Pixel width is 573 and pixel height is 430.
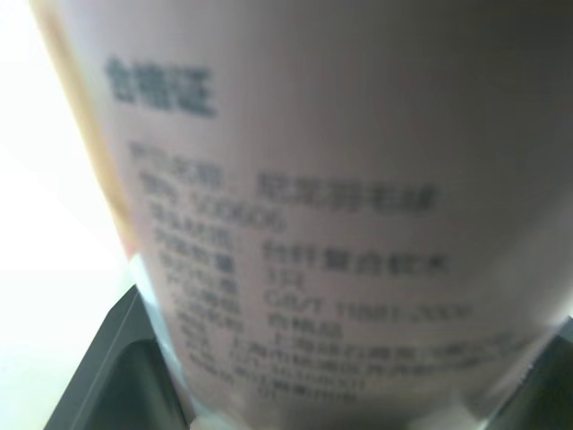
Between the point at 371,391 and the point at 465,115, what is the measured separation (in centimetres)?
4.7

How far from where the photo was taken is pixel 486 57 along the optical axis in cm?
3.4

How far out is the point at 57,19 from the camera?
0.137 feet

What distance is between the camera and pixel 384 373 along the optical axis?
0.057m

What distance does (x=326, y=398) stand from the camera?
0.202ft

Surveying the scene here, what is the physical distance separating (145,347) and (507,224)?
62mm

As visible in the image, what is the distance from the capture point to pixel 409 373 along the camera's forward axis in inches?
2.24

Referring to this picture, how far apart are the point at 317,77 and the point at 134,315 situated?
2.15 inches

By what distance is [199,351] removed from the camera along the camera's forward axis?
6.4 centimetres

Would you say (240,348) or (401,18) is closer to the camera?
(401,18)

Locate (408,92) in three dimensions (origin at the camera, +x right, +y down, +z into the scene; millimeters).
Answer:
(12, -12, 35)

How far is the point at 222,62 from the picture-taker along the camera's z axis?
0.121ft

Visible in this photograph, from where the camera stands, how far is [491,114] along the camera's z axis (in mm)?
36

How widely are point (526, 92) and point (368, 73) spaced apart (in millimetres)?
17

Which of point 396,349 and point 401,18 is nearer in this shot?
point 401,18

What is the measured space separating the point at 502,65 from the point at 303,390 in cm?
5.6

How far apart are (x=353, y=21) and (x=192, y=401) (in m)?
0.069

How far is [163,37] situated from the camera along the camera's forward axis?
37 millimetres

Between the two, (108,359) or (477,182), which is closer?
(477,182)

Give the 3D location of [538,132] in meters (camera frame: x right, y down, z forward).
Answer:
(0.027, -0.009, 0.038)

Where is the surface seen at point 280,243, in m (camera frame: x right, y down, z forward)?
(-0.001, 0.004, 0.046)
